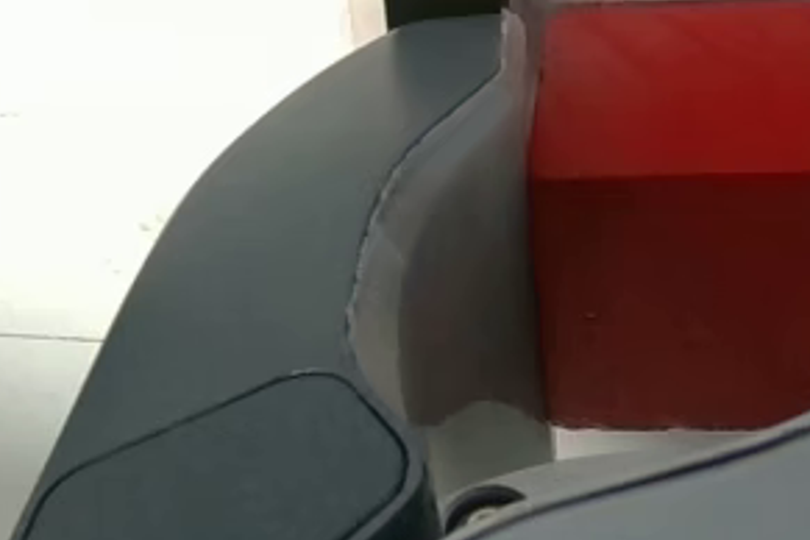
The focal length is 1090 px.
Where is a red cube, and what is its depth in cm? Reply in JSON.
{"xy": [711, 132], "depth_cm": 12.3}
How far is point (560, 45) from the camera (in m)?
0.143
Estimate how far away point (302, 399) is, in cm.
7.4
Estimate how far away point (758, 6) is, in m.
0.149
